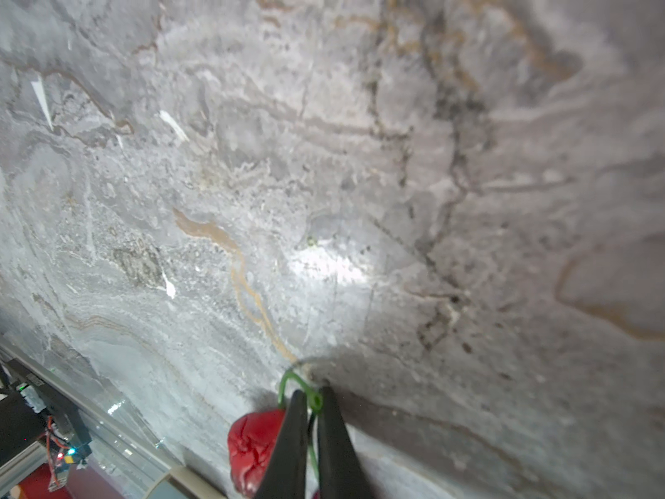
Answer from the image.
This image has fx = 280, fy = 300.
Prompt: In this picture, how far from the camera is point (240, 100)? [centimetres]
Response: The estimated depth of point (240, 100) from the camera is 7.2 cm.

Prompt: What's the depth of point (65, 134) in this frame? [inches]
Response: Point (65, 134) sits 4.5 in from the camera.

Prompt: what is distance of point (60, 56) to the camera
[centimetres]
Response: The estimated depth of point (60, 56) from the camera is 9.7 cm.

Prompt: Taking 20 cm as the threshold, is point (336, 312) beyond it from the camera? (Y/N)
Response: N

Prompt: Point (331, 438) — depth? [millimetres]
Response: The range from the camera to point (331, 438) is 74 mm.

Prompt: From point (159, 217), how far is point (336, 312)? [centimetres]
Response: Point (159, 217) and point (336, 312) sit about 7.7 cm from each other.

